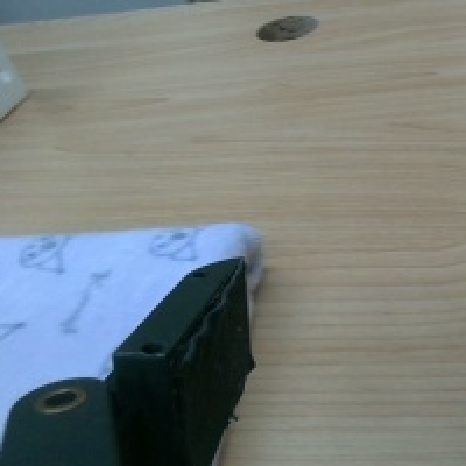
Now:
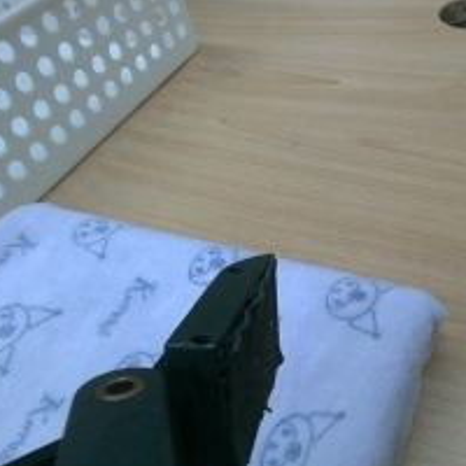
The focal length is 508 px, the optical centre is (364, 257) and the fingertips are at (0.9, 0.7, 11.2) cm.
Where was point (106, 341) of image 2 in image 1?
out of view
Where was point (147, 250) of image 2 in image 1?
out of view
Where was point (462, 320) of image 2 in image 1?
[291, 254]
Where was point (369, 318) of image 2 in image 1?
[188, 249]
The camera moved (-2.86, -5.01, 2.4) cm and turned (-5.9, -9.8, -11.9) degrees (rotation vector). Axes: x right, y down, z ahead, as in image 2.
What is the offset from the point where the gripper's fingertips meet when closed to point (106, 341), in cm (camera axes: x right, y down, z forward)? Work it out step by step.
Match in image 1: out of view, so can't triangulate
Estimated depth ≈ 17.3 cm
Right of the camera = (x - centre x) · depth / focal length = (106 - 364) · 17.3 / 508 = -8.8 cm
Down from the camera = (y - centre y) · depth / focal length = (341 - 257) · 17.3 / 508 = 2.9 cm
Offset = (right, down, depth) - fingertips = (-8.8, 2.9, 17.3) - (0.9, 0.7, 11.2) = (-9.7, 2.2, 6.1) cm
Between the fingers? no
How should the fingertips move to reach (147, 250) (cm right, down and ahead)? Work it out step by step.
Match in image 1: out of view, so can't triangulate
Estimated depth ≈ 19.9 cm
Right of the camera = (x - centre x) · depth / focal length = (147 - 364) · 19.9 / 508 = -8.5 cm
Down from the camera = (y - centre y) · depth / focal length = (250 - 257) · 19.9 / 508 = -0.3 cm
Offset = (right, down, depth) - fingertips = (-8.5, -0.3, 19.9) - (0.9, 0.7, 11.2) = (-9.4, -1.0, 8.7) cm
Between the fingers? no
